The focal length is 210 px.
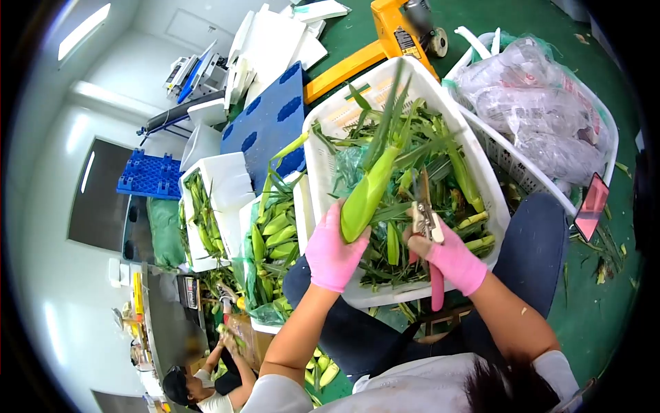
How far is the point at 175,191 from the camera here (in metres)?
1.91

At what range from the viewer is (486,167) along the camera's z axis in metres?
0.34

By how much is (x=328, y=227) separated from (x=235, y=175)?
1.00m

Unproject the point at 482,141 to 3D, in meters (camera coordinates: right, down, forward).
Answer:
(0.516, -0.205, 0.538)

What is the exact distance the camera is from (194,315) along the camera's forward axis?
1718mm

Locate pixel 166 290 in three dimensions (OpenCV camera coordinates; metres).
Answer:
(-1.868, 1.023, 1.776)

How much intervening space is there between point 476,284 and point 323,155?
0.64 metres

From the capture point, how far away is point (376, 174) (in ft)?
1.00

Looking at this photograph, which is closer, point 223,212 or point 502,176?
point 502,176

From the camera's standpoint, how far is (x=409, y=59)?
0.51 metres

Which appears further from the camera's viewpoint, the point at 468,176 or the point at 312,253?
the point at 468,176

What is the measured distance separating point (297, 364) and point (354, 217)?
11.90 inches

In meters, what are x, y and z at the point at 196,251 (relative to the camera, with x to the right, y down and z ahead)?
(-0.956, 0.357, 1.305)

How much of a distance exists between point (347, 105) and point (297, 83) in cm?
76.5

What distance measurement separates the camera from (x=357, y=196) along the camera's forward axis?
1.064 ft

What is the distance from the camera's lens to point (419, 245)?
0.804ft

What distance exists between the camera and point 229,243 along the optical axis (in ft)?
3.58

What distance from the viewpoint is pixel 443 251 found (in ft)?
0.77

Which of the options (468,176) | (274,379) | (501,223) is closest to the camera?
(274,379)

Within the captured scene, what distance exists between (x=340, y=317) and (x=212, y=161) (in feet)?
3.27

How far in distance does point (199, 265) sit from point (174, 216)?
2.559 ft

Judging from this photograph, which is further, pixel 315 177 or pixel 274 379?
pixel 315 177

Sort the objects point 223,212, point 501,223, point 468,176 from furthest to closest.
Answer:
point 223,212 → point 468,176 → point 501,223
